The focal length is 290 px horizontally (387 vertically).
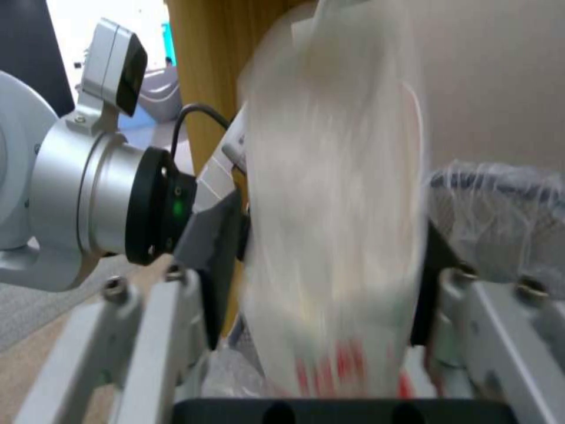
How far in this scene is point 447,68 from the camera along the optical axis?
32.99 inches

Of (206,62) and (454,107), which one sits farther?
(454,107)

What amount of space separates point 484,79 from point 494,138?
0.129 metres

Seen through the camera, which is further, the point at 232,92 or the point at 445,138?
the point at 445,138

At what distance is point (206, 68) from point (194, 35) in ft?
0.168

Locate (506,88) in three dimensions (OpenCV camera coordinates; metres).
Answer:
(0.607, -0.246, 0.771)

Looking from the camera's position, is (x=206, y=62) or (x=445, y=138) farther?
(x=445, y=138)

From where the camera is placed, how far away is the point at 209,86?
2.007 feet

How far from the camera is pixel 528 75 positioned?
74.0 centimetres

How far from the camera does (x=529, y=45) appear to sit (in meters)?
0.723

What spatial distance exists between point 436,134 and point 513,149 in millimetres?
200

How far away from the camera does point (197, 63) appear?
1.915 ft

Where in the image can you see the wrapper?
(336, 224)

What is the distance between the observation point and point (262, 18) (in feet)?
2.368

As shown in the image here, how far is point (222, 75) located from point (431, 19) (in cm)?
62.8

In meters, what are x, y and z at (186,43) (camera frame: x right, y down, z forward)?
(-0.191, -0.244, 0.561)

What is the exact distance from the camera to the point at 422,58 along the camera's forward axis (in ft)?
2.848

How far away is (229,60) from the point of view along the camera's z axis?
65.1 cm
